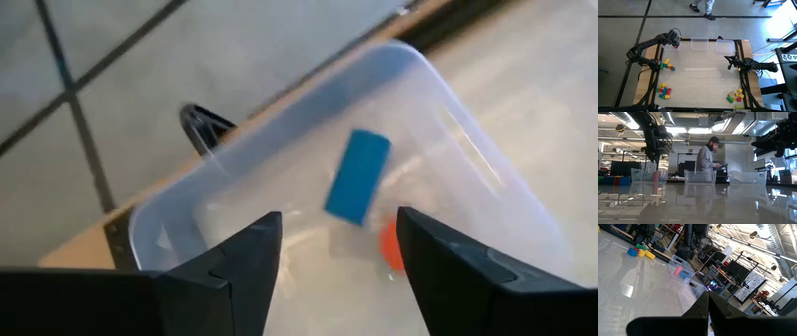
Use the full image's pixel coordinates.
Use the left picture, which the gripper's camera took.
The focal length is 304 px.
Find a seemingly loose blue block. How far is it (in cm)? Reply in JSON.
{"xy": [356, 175], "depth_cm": 21.3}
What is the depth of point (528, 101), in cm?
19.9
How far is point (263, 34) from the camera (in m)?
1.010
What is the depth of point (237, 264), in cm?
6.4
